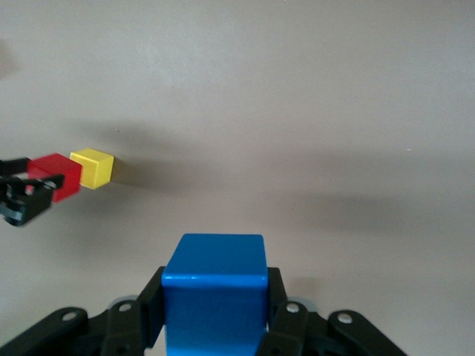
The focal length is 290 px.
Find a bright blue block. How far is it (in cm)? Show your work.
Position in the image: (215, 293)
Endpoints: (163, 294), (267, 294)
Span in the image = 267 - 163 = 104 px
Real span ≈ 4.7 cm
Depth = focal length * real span / span in the image = 290 * 4.7 / 104 = 13.1 cm
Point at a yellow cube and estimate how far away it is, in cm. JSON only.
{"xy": [92, 167], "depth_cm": 45.2}
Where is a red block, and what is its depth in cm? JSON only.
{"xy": [70, 175], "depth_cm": 40.2}
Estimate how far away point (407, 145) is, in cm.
44.3
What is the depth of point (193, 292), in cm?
12.9
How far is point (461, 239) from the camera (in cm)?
47.4
